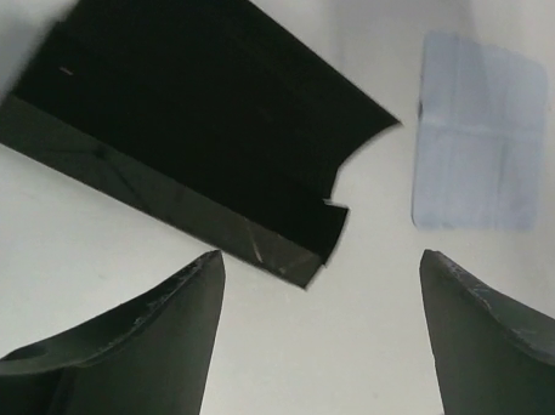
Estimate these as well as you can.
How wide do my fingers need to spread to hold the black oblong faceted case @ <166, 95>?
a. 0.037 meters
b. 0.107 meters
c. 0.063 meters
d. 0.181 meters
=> b
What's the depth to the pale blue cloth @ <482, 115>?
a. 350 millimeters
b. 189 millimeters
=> a
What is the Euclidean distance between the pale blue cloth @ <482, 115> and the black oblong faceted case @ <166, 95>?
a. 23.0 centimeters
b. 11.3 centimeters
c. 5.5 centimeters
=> a
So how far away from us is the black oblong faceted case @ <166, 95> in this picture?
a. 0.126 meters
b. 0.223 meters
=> b
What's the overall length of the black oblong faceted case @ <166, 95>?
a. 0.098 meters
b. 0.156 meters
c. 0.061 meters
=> b
